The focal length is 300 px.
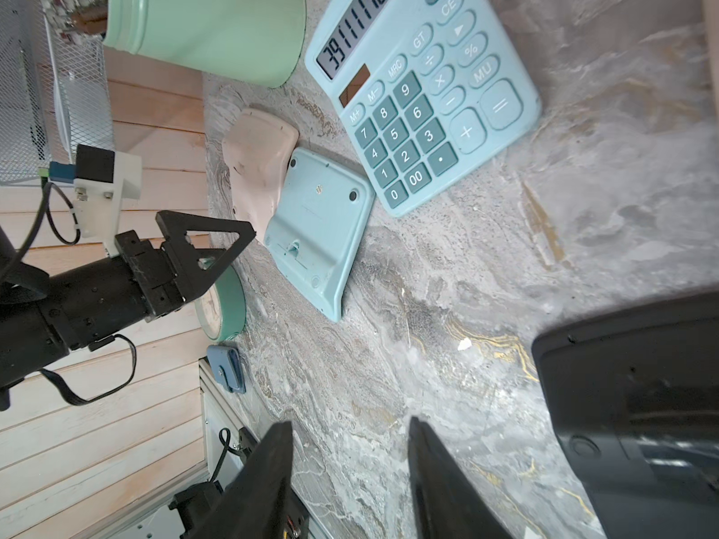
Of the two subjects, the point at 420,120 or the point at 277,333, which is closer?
the point at 420,120

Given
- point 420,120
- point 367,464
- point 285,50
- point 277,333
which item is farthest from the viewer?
point 277,333

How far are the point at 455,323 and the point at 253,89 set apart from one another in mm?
357

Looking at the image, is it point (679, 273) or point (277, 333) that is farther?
point (277, 333)

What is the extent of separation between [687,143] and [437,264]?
14.2cm

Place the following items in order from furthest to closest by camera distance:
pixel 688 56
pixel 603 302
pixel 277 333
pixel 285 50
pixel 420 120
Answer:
pixel 277 333
pixel 285 50
pixel 420 120
pixel 603 302
pixel 688 56

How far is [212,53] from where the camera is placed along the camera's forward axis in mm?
266

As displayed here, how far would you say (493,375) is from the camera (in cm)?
22.1

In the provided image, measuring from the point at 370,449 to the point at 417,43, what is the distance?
13.54 inches

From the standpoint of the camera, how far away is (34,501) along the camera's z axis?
534 mm

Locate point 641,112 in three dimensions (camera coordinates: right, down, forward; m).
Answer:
(0.137, -0.071, 0.149)

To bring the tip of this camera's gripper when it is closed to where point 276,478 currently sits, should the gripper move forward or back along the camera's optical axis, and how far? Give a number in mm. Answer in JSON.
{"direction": "back", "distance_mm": 20}

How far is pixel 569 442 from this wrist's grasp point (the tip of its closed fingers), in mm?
139

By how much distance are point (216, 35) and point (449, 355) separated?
31.9 centimetres

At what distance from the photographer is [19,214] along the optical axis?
16.70 inches

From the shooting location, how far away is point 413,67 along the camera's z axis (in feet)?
0.66

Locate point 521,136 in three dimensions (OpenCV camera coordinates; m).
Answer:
(0.094, -0.073, 0.177)

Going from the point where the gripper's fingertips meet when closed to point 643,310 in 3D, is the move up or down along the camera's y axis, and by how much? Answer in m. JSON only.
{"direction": "up", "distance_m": 0.030}

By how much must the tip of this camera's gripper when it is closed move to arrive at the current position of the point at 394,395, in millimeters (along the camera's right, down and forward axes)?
(35, 63, 196)

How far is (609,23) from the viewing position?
0.15 m

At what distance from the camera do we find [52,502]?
555mm

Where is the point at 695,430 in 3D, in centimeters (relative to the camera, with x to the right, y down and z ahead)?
(14.1, 6.3, 13.1)

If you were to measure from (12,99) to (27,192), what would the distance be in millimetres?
125

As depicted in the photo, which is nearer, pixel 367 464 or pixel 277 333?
pixel 367 464

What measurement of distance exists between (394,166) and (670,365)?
18.7cm

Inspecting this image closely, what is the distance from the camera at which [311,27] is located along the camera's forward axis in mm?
290

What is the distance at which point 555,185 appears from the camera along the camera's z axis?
0.583 ft
